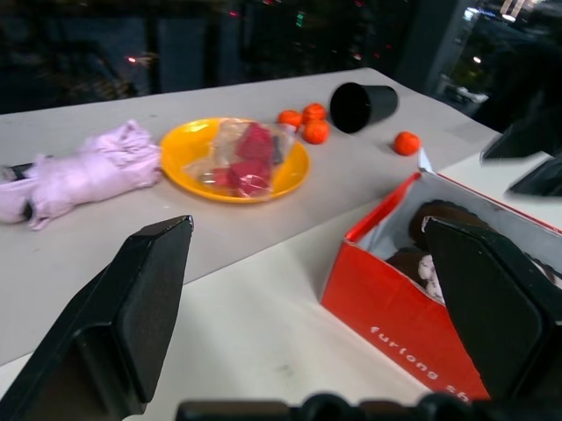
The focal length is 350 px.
Suppose a depth-based mist overlay is applied to the picture. Which of the shoebox or the black cup would be hidden more by the mist?
The black cup.
If you cut the photo in half but wanted to keep the shoebox, which half would you throw away, left or right?
Left.
Compared with panning left, does panning the camera right carry less or more chance of the shoebox blocking the middle of the view?
More.
